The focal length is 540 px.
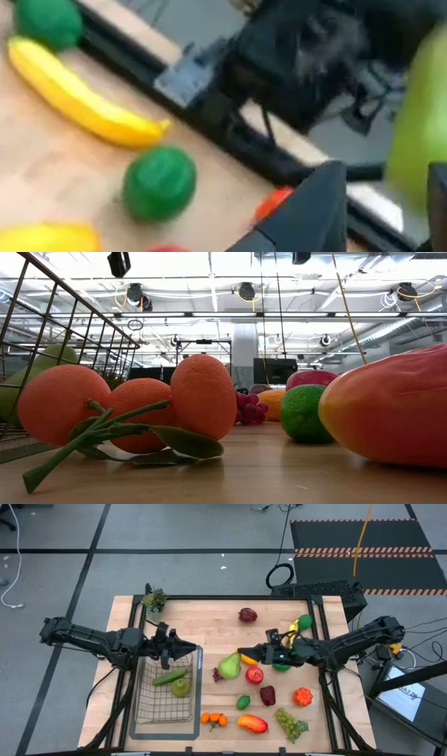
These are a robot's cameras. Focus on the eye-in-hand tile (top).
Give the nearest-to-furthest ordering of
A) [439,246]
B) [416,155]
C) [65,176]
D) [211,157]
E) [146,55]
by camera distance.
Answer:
1. [439,246]
2. [416,155]
3. [65,176]
4. [211,157]
5. [146,55]

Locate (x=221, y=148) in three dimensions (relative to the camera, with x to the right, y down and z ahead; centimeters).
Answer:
(0.0, 3.0, 71.6)

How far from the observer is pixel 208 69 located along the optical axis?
805 mm

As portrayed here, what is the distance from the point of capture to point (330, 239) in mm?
75

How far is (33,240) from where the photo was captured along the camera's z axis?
39.9cm

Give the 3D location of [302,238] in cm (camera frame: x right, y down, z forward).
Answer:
(1.1, 1.5, 7.2)

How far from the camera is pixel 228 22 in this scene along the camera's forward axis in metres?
3.458

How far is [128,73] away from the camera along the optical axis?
707 mm

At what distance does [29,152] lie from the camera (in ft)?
1.752

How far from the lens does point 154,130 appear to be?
24.22 inches

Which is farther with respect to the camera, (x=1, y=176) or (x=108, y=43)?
(x=108, y=43)

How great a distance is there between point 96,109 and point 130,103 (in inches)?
3.84

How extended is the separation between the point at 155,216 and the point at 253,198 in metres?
0.183

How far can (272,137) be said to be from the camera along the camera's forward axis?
74.3cm

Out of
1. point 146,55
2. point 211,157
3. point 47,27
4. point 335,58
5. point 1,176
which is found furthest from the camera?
point 146,55

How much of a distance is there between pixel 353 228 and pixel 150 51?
0.370m

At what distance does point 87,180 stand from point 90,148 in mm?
43

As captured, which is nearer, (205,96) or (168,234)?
(168,234)

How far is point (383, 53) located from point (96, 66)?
47.9 cm

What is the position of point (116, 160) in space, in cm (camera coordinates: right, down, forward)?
(-10.7, 3.5, 58.8)

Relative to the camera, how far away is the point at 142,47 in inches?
30.04

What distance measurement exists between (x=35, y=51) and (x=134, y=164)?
0.575 feet

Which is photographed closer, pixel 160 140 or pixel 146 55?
pixel 160 140
